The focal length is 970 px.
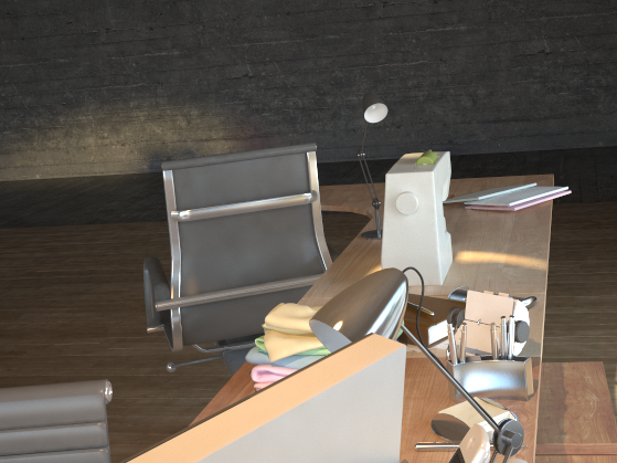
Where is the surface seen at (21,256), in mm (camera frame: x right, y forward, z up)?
(-1885, 6541, -158)

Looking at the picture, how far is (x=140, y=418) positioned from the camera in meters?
3.63

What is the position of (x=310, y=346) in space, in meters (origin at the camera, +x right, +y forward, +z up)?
(0.00, 1.66, -0.19)

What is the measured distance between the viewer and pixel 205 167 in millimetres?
2727

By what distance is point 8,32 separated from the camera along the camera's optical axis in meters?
10.5

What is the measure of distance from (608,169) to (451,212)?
5.42m

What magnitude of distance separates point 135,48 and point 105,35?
36cm

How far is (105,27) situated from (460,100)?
3834 millimetres

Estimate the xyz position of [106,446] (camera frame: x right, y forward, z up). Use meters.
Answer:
(-0.29, 1.49, -0.31)

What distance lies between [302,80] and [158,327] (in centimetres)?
703

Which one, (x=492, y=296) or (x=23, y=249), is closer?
(x=492, y=296)

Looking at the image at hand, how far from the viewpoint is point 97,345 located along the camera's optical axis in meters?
4.52

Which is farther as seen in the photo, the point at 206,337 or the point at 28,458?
the point at 206,337

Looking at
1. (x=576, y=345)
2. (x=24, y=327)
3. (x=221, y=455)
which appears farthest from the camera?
(x=24, y=327)

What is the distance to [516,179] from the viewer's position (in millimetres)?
3433

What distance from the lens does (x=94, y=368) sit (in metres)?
4.21

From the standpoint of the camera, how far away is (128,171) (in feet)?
34.6

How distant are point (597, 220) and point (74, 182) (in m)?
6.07

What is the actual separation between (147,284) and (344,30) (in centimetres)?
692

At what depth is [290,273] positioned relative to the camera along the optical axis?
9.26ft

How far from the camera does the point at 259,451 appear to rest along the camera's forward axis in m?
0.60

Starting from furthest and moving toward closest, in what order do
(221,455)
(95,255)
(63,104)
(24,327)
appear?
(63,104) > (95,255) > (24,327) > (221,455)

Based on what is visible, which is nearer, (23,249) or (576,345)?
(576,345)
